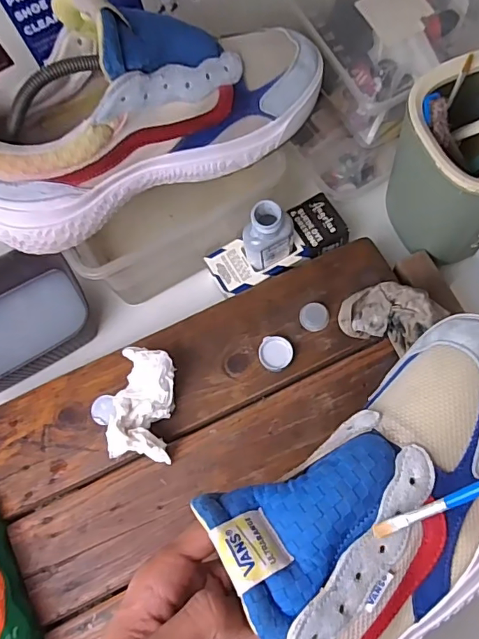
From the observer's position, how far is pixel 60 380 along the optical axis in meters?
0.462

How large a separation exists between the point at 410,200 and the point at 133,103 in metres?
0.268

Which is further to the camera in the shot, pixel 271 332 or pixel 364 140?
pixel 364 140

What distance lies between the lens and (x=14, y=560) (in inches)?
16.10

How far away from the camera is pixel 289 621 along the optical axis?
0.202 metres

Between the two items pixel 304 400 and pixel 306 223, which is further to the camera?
pixel 306 223

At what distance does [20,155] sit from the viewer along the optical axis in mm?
349

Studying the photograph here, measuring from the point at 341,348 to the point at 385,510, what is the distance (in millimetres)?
228

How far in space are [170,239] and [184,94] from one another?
0.448 feet

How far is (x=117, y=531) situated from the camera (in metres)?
0.407

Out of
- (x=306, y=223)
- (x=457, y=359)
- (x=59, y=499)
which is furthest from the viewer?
(x=306, y=223)

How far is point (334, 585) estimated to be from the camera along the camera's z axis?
0.672 ft

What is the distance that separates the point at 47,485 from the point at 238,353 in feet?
0.671

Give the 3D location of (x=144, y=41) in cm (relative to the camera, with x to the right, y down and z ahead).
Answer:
(-5.8, -17.4, 33.6)

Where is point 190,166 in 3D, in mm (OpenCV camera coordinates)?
(-37, -122, 416)

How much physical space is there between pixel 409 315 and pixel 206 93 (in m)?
0.236

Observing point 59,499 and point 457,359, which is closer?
point 457,359

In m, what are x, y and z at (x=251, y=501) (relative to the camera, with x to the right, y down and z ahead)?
(0.007, 0.092, 0.231)

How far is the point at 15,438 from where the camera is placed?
0.446m

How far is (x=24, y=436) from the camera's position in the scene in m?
0.445

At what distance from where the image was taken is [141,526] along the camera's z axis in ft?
1.332

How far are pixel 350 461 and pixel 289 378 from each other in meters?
0.207

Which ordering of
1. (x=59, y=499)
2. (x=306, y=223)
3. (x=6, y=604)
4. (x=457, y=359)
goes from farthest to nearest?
(x=306, y=223), (x=59, y=499), (x=6, y=604), (x=457, y=359)
